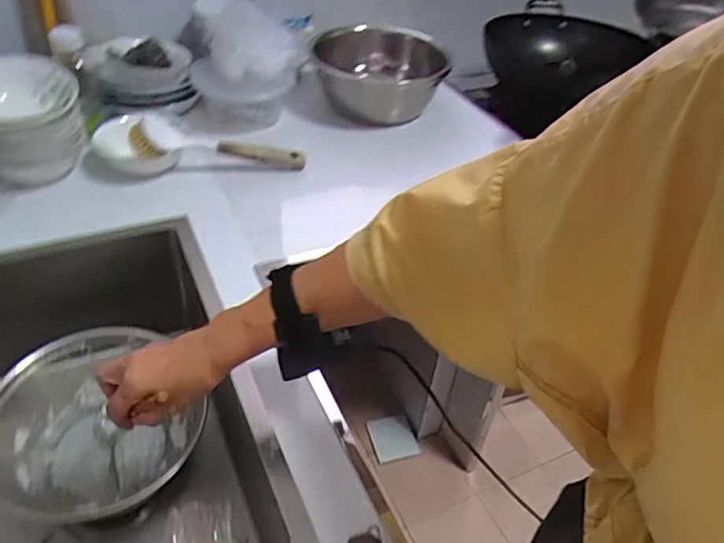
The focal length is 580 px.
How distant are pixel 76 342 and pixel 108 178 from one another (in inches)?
10.06

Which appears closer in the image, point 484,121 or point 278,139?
point 278,139

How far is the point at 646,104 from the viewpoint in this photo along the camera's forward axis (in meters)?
0.276

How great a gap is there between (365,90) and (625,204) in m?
0.748

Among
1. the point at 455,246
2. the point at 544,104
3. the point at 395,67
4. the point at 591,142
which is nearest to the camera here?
the point at 591,142

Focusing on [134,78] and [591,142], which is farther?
[134,78]

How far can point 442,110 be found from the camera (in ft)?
3.476

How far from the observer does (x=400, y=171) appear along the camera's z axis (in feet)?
3.505

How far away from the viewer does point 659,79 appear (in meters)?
0.271

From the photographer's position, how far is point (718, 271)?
0.854 ft

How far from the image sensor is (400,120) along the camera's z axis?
1.044 m

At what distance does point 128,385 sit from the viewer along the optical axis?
492 millimetres

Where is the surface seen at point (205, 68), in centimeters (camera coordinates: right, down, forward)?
(-26.9, -34.7, 99.0)

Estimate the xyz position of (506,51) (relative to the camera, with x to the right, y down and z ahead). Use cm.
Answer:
(29.3, -44.7, 117.6)

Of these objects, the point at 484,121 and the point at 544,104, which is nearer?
the point at 484,121

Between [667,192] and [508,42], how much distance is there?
3.246 feet

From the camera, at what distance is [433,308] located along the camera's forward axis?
1.408 feet

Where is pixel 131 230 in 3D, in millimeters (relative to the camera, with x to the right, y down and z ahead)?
(-309, -55, 774)

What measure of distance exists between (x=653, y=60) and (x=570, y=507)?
40.6cm

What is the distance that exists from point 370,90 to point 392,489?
3.275ft

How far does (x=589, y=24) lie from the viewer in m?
1.215

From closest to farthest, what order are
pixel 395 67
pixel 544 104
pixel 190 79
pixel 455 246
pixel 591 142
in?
pixel 591 142 → pixel 455 246 → pixel 190 79 → pixel 395 67 → pixel 544 104

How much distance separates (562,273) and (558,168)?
2.35 inches
